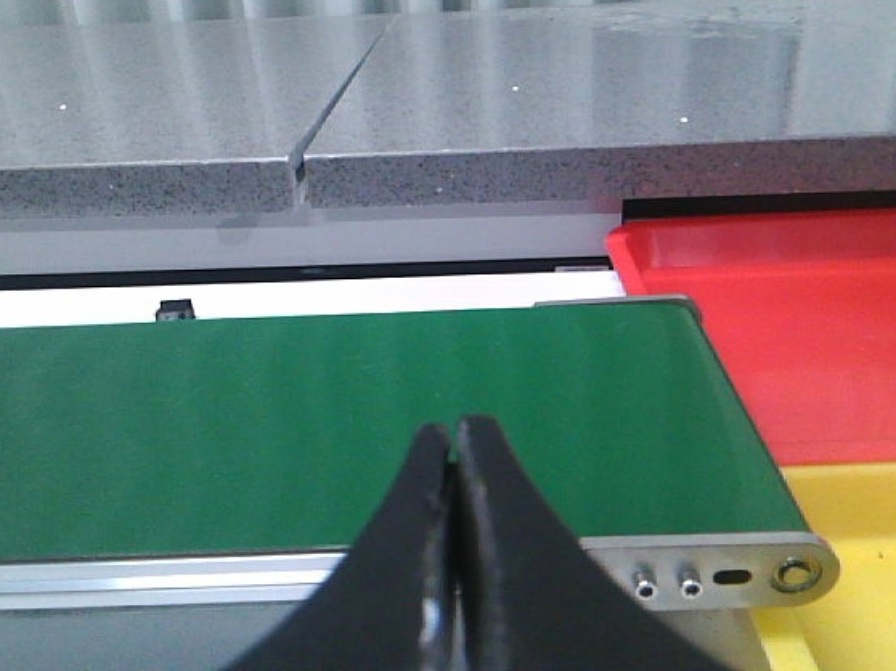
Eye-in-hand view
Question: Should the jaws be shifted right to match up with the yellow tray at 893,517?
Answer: yes

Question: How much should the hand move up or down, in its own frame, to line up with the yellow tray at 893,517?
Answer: Move 0.142 meters down.

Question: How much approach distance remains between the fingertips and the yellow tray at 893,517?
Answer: Looks like 0.177 meters.

